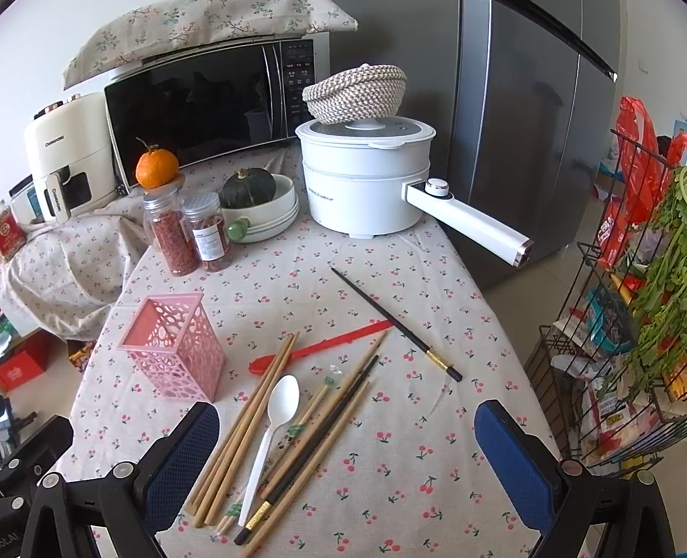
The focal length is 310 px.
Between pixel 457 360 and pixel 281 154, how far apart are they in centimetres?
61.4

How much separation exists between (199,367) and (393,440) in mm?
205

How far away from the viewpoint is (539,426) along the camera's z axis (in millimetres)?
249

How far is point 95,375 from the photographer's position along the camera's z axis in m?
0.31

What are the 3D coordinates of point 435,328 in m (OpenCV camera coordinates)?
(0.116, 0.060, 0.370)

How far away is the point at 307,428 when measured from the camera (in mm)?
274

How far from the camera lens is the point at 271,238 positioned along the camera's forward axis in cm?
53.6

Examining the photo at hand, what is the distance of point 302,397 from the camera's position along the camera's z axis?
11.86 inches

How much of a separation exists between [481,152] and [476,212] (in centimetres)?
21.0

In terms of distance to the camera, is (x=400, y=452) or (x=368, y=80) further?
(x=368, y=80)

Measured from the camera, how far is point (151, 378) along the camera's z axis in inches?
10.52

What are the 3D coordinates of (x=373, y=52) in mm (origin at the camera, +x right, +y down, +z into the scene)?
(71, -585, 625)

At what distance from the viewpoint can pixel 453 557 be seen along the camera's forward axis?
0.526 feet

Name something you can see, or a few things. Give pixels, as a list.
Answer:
- pink basket [174,347]

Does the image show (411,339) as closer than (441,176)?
Yes

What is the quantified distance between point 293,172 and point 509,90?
529mm

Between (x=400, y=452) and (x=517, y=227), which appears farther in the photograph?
(x=517, y=227)

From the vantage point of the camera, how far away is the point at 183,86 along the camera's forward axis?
0.46 meters
